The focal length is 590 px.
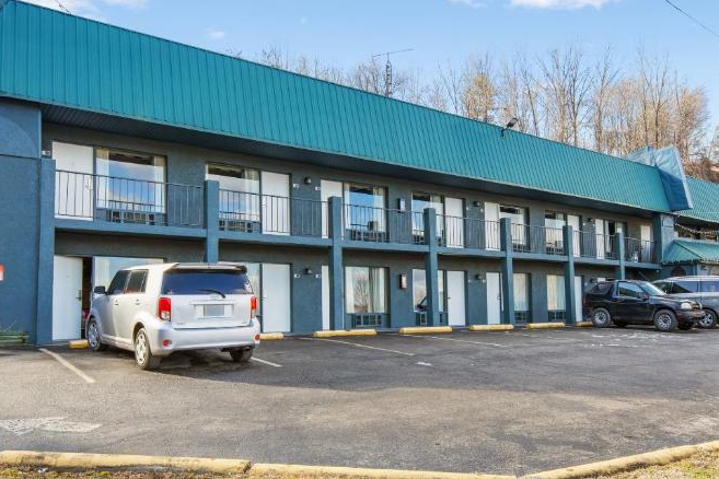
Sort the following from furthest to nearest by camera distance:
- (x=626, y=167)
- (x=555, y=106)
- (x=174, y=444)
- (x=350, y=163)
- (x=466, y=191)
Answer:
1. (x=555, y=106)
2. (x=626, y=167)
3. (x=466, y=191)
4. (x=350, y=163)
5. (x=174, y=444)

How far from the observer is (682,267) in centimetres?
2831

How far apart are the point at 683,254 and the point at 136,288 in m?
26.4

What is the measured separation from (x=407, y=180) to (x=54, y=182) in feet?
37.5

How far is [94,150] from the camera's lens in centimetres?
1626

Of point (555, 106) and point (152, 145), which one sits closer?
point (152, 145)

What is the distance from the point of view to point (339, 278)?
18154 millimetres

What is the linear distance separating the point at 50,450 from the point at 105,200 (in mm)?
11990

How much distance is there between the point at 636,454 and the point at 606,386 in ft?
12.7

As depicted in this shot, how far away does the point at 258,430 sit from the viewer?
19.3 ft

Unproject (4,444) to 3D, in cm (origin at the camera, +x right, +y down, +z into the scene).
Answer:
(-310, 181, 524)

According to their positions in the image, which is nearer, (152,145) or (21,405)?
(21,405)

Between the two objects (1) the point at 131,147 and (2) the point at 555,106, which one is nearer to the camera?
(1) the point at 131,147

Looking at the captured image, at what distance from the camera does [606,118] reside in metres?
48.5

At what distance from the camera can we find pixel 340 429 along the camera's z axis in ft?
19.4

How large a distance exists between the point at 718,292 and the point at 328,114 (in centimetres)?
1583

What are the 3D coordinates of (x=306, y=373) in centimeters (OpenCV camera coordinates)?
(-87, 227, 981)

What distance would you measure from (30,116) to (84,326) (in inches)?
202

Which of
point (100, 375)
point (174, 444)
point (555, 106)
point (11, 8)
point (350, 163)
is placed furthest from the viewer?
point (555, 106)

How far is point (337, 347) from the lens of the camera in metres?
13.8

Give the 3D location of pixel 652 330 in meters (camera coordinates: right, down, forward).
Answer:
(10.48, 3.25, 20.03)

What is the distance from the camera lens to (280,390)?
321 inches

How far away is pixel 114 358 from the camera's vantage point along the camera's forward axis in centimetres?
1154
